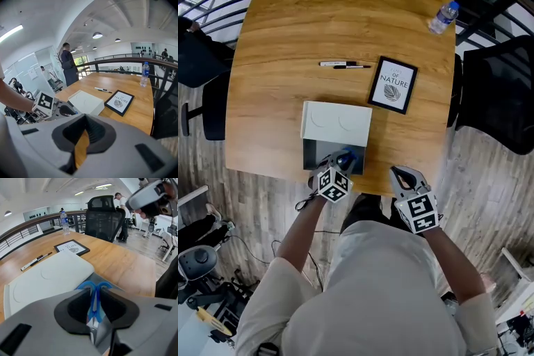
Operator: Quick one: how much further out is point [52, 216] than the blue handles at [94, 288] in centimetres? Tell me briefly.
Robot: Looks like 49.1cm.
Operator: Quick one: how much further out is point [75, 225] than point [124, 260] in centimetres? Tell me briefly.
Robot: Looks like 66.8cm.
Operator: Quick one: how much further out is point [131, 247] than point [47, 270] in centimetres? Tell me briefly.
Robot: Looks like 150.9cm.
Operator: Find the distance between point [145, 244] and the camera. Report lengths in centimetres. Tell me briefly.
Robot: 179.8cm from the camera.
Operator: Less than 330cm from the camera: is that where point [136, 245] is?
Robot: yes
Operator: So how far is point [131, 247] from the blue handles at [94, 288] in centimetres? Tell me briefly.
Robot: Roughly 215.0cm in a straight line.
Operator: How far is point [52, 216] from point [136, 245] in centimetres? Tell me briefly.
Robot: 247.9cm
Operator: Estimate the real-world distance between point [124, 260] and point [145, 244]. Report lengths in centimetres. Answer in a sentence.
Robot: That's roughly 267.5cm.
